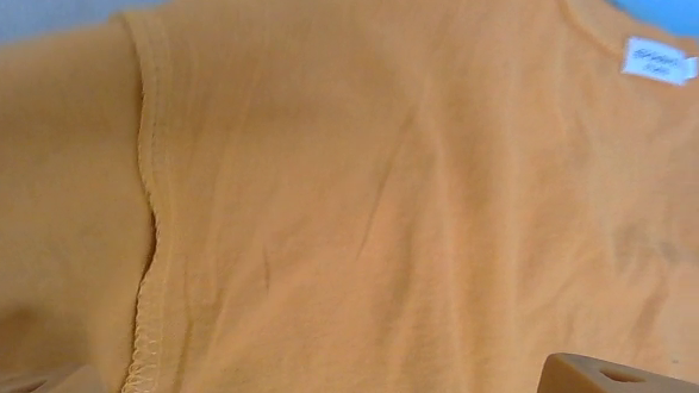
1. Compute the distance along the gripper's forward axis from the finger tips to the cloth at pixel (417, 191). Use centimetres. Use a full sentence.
Ignoring sideways offset, the cloth at pixel (417, 191) is ahead of the fingertips along the approach axis by 8.4 cm.
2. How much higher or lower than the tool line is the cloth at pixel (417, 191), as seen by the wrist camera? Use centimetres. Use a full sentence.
For the arm to point straight at the cloth at pixel (417, 191), its up/down shift in the gripper's own frame is 0.4 cm up.
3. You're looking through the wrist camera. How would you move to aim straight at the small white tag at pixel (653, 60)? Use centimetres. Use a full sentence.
To face the small white tag at pixel (653, 60) head-on, the hand should translate 17.4 cm right and 3.7 cm up.
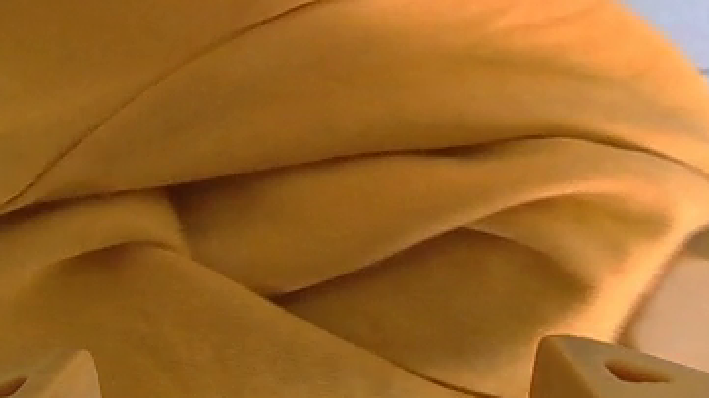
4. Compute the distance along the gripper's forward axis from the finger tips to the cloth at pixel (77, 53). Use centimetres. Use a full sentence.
Ignoring sideways offset, the cloth at pixel (77, 53) is ahead of the fingertips along the approach axis by 3.1 cm.
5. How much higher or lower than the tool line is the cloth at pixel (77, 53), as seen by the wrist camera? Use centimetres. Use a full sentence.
For the arm to point straight at the cloth at pixel (77, 53), its up/down shift in the gripper's own frame is 3.0 cm up.
